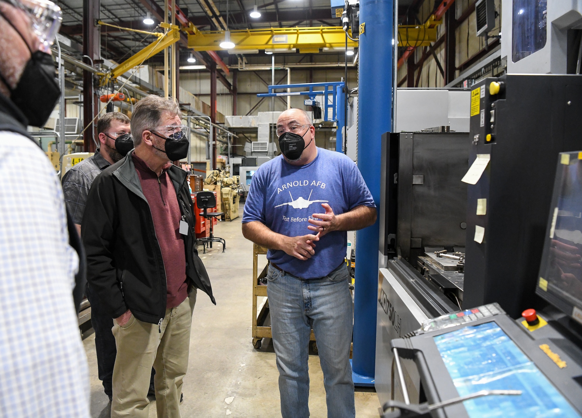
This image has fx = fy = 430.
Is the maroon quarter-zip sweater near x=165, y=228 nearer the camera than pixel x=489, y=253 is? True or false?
false
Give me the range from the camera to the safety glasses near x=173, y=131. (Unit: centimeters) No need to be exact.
about 171 cm
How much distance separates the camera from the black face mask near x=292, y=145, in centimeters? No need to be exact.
about 180 cm
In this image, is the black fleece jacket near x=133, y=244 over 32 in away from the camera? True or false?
true
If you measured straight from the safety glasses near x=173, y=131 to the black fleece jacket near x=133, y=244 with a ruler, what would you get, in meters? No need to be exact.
about 0.47 m
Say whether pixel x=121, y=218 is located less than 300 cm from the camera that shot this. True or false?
true
